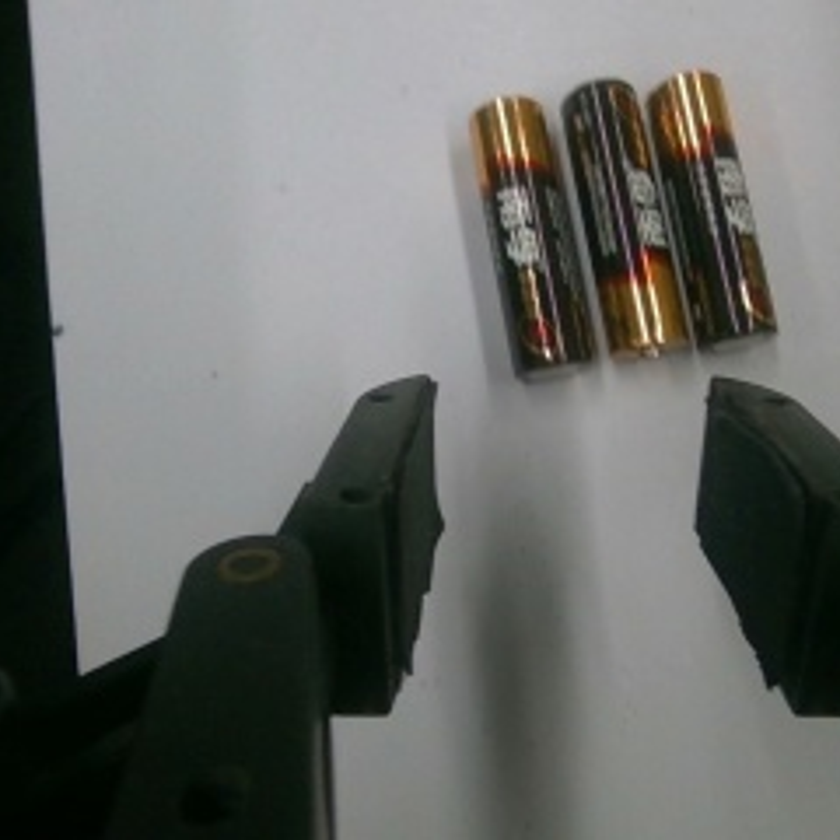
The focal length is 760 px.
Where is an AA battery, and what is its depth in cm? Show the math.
Position in the image: (729, 302)
Opposite edges: (682, 74), (737, 337)
Apparent span = √((737 - 682)² + (337 - 74)²) = 269 px
Physical span ≈ 5.0 cm
Distance from the camera = focal length · physical span / apparent span = 760 · 5.0 / 269 = 14.1 cm
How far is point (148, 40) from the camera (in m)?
0.150
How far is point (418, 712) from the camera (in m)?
0.135
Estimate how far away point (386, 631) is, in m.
0.076
